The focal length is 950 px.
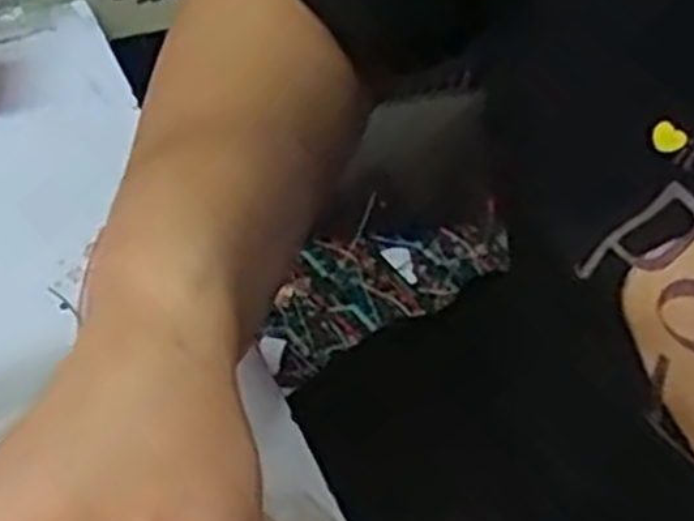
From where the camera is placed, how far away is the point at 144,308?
223 millimetres

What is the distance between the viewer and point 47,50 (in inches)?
19.42

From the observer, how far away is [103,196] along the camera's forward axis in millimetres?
419

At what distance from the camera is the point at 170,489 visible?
0.194 m

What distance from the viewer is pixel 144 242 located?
0.819 feet

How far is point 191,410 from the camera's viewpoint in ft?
0.681

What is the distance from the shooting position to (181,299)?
22.7 cm

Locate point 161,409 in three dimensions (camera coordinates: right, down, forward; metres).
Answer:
(-0.041, 0.032, 0.203)

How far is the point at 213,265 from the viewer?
0.239m

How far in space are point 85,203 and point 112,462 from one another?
0.241 meters

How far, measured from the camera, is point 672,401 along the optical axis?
265 millimetres

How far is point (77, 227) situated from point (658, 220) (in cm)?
24.1

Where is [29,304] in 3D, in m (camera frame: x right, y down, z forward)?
(-0.131, 0.019, 0.374)

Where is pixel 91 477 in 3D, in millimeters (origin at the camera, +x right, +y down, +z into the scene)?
(-52, 45, 189)
